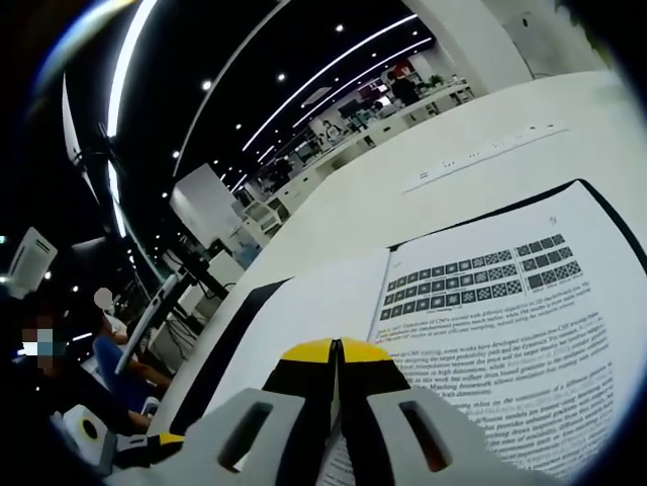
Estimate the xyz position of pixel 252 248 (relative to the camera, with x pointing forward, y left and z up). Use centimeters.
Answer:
(383.6, 150.2, -0.5)

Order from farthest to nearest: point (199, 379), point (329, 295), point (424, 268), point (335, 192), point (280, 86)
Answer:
1. point (280, 86)
2. point (335, 192)
3. point (199, 379)
4. point (329, 295)
5. point (424, 268)

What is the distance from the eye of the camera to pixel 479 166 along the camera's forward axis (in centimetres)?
21.0

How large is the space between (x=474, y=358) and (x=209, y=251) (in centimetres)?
474.6

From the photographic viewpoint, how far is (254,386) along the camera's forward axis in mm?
165

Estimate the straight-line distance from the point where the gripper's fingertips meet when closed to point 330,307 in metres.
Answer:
0.065

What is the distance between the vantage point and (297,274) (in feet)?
1.038

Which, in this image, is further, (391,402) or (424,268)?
(424,268)

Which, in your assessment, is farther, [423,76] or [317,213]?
[423,76]

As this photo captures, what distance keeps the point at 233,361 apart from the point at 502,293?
29.0 centimetres

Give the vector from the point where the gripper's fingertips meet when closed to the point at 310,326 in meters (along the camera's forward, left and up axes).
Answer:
(0.061, 0.023, -0.010)

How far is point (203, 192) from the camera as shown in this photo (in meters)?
3.974

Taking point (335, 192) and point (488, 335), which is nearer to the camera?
point (488, 335)

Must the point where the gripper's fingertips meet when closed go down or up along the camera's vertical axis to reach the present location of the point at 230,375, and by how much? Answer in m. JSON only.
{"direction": "down", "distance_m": 0.093}

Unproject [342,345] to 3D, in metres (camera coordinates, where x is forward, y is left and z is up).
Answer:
(0.100, -0.005, -0.049)

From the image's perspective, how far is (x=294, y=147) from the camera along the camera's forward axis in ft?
17.708

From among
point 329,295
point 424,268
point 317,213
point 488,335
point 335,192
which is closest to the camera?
point 488,335

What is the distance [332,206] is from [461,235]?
1.256 feet

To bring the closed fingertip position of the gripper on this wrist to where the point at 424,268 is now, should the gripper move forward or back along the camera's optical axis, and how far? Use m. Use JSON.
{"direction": "forward", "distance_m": 0.020}

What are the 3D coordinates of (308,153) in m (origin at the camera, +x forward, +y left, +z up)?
(5.417, 0.629, 2.594)

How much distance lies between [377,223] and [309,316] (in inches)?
5.91

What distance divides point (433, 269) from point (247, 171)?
641.9 centimetres

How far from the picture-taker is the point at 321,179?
2.449 metres

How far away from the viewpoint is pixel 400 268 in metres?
0.165

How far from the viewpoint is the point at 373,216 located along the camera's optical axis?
305 millimetres

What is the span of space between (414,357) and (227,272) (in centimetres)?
200.5

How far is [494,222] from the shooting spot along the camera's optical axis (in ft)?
0.417
